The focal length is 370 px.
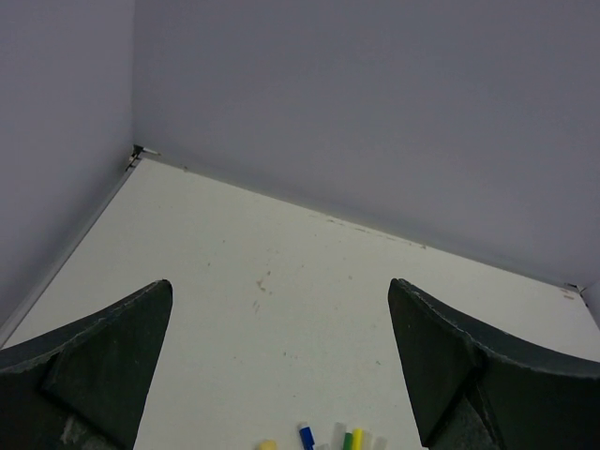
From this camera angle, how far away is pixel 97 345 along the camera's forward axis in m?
0.09

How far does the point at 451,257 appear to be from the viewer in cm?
86.0

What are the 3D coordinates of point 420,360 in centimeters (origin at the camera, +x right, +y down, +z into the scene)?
(3.6, 4.2, 11.5)

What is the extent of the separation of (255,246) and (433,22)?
1.571 ft

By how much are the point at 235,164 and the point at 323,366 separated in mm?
455

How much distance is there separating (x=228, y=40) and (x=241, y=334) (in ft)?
1.59

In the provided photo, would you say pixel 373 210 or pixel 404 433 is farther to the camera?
pixel 373 210

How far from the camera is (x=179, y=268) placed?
0.60 metres

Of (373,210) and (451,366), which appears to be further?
(373,210)

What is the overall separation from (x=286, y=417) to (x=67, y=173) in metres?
0.49

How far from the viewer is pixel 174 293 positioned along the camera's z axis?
0.57 metres

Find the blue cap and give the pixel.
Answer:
(306,437)

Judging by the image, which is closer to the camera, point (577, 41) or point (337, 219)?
point (577, 41)

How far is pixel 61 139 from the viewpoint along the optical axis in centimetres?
51.3

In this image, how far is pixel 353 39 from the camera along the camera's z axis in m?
0.60

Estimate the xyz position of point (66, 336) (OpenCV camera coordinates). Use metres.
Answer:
(-0.059, 0.027, 0.089)

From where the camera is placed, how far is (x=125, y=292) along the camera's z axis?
54.5cm

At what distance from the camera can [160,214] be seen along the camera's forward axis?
670 millimetres
